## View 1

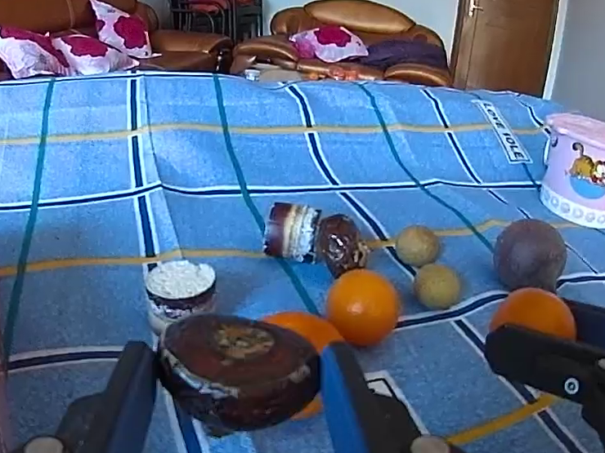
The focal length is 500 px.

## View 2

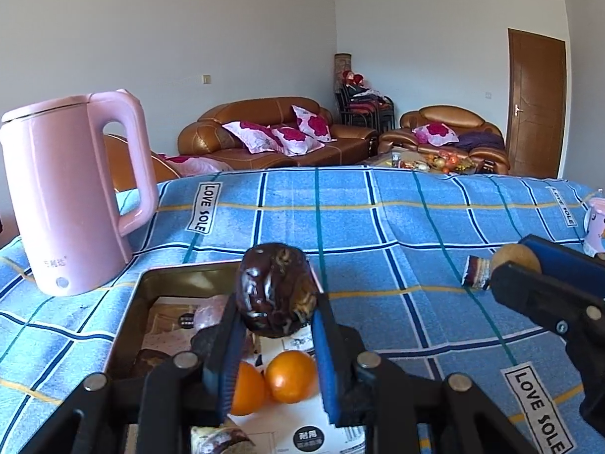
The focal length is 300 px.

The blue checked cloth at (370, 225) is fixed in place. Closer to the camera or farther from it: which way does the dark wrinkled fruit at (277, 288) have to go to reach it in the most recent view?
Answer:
farther
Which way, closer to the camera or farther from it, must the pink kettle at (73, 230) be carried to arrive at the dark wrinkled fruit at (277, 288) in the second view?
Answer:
closer
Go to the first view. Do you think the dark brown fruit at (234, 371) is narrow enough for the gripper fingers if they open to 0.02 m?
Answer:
nope
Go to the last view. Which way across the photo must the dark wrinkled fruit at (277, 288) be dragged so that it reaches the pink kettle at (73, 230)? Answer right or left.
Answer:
left
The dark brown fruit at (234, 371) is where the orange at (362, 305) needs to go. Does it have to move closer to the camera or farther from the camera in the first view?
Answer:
closer
